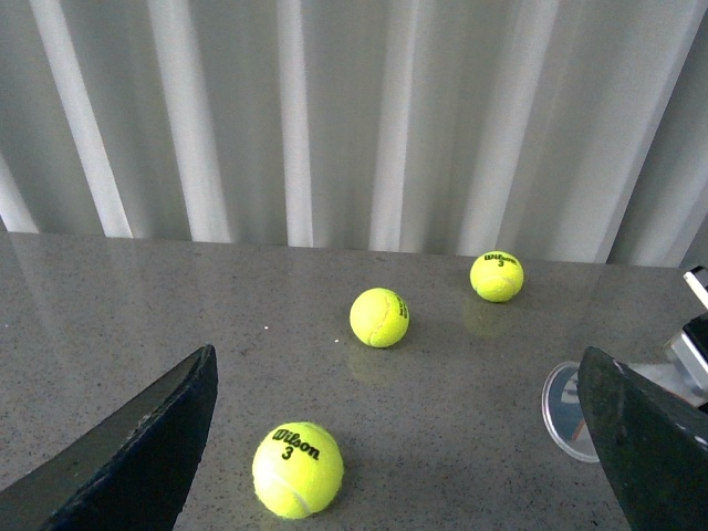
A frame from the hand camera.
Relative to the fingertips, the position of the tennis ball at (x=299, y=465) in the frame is lower.
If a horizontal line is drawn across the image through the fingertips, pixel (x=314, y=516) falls below it.
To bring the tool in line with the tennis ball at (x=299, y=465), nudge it left.
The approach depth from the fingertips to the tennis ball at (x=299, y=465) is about 4.9 inches.
